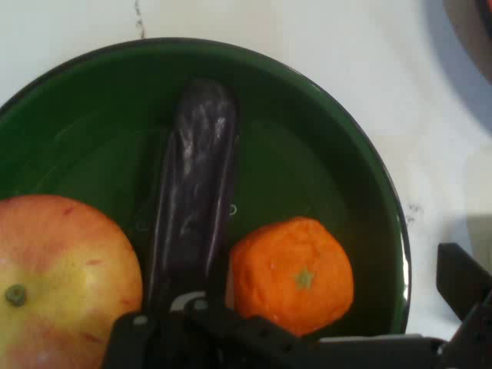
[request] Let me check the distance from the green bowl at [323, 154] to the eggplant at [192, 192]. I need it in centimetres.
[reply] Around 7.8 cm.
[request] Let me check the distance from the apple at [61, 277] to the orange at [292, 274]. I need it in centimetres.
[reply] Around 9.1 cm.
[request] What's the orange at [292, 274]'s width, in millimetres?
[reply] Close to 53 mm.
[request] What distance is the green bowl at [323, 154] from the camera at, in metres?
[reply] That's 0.251 m.
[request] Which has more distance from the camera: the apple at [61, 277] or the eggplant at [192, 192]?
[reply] That's the eggplant.
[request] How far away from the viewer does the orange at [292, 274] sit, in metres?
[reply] 0.198 m.
